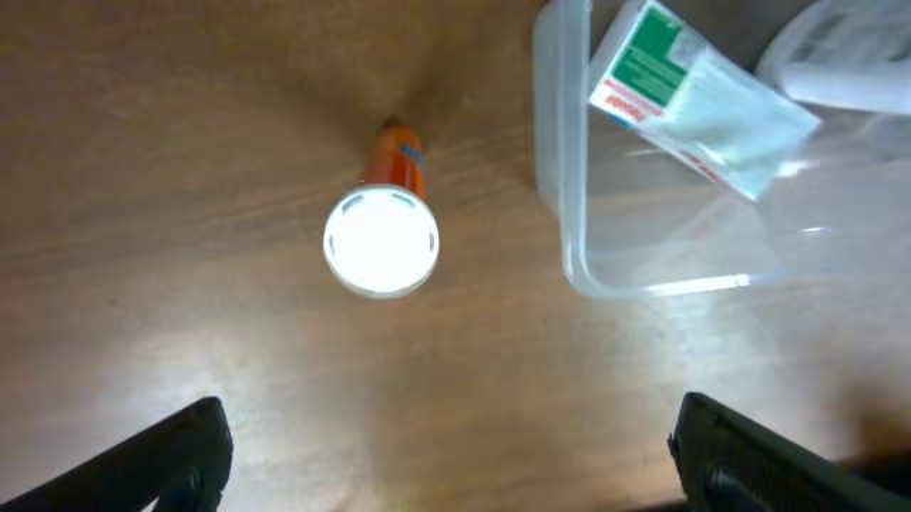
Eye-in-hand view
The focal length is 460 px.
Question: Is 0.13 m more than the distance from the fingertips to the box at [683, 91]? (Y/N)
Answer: N

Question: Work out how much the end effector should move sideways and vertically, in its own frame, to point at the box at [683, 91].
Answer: right: 0.112 m, up: 0.046 m

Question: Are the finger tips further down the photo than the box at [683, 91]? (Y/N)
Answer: Y

